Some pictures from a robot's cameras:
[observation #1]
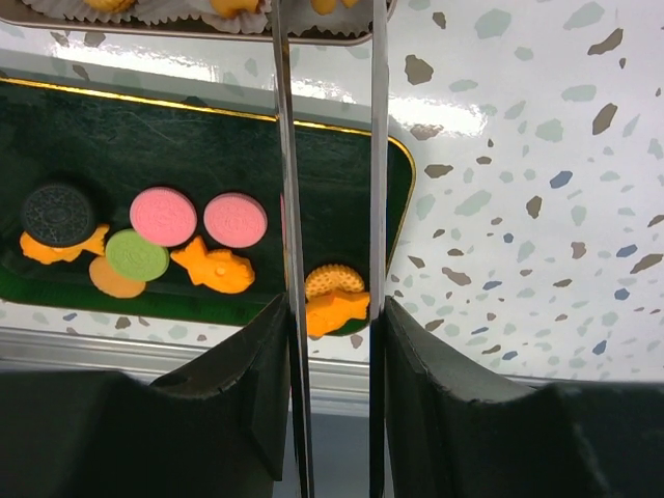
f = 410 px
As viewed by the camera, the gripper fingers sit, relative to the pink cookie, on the right.
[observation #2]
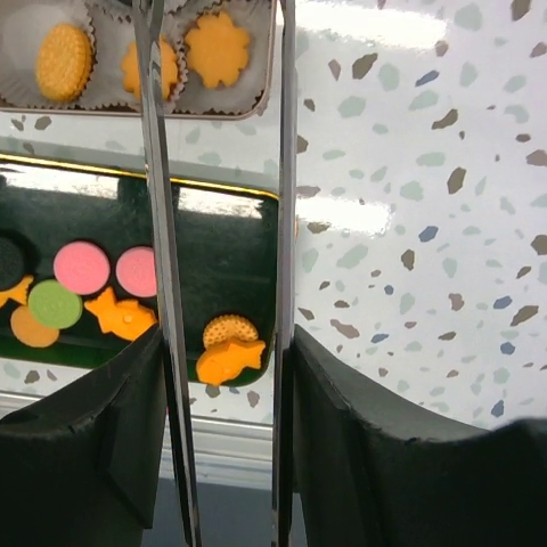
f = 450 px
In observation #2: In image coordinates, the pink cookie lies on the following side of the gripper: left.
